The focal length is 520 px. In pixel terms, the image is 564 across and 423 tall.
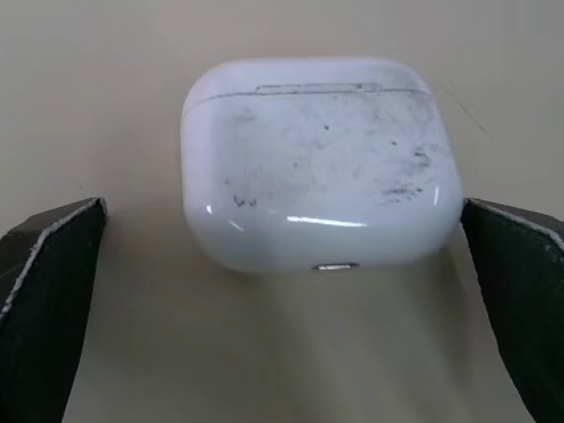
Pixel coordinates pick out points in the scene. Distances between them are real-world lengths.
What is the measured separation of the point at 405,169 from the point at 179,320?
0.159ft

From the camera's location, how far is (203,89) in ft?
0.321

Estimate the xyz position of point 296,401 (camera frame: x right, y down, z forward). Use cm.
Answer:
(0.2, 3.3, 9.3)

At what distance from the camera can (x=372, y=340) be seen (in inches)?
3.95

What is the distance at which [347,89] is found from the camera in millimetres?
97

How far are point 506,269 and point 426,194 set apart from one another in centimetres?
1.7

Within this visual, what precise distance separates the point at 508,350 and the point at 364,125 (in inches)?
1.72

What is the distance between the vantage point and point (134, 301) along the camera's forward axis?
3.77 inches

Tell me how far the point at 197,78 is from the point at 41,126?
3.5 cm

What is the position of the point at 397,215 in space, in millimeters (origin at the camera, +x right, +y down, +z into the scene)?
(19, 1, 88)

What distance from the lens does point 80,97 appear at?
0.108 meters

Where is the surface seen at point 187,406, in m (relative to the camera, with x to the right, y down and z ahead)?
(-0.016, 0.032, 0.087)

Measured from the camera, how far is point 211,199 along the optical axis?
0.086 meters

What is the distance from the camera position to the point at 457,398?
3.84 inches

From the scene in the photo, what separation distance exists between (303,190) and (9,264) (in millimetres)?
45

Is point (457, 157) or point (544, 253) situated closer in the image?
point (544, 253)

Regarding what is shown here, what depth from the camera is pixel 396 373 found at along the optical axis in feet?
0.322

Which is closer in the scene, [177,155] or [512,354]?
[512,354]

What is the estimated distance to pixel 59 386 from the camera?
0.072 meters

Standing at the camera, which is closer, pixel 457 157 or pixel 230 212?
pixel 230 212
